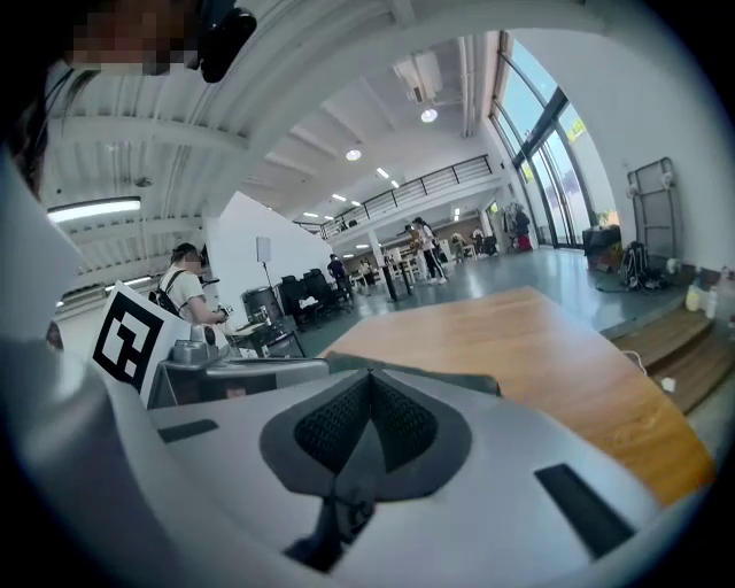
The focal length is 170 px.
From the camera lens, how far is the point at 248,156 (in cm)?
144.5

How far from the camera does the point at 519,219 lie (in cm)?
392.6

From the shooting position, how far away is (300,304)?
3039mm

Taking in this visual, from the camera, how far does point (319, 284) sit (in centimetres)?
380.5

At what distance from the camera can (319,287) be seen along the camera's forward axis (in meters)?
3.762

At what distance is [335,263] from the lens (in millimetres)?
4724

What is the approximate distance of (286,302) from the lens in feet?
10.722

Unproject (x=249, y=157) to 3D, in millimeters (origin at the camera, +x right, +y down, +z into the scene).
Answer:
(-1379, -1468, 1454)

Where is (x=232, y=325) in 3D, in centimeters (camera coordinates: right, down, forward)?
(-228.2, 64.1, 237.3)

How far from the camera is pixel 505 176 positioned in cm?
399.2

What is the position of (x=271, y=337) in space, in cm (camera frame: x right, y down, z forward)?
(-92.8, 47.0, 145.3)

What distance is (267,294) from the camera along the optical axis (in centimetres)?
294.0
